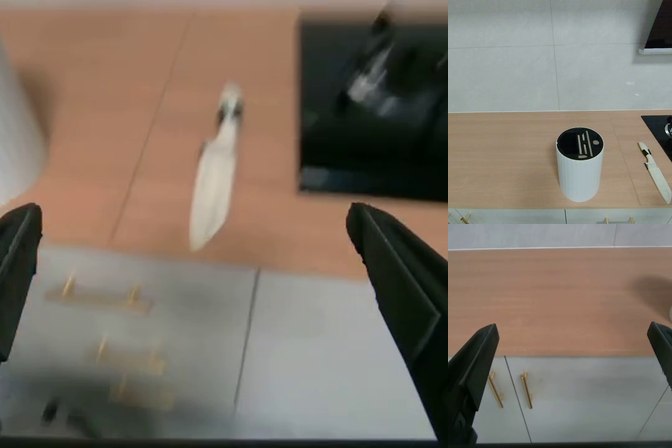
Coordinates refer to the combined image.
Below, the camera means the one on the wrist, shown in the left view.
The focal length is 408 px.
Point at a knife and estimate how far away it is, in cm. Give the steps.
Position in the image: (215, 168)
Endpoints: (199, 164), (235, 171)
Size in pixels = √((235 − 199)² + (171 − 164)²) = 37 px
Real size ≈ 4.7 cm
Distance from the camera = focal length × real size / size in pixels = 408 × 4.7 / 37 = 51.8 cm
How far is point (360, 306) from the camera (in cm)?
52.1
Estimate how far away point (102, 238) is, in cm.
46.9
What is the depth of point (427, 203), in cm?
47.1
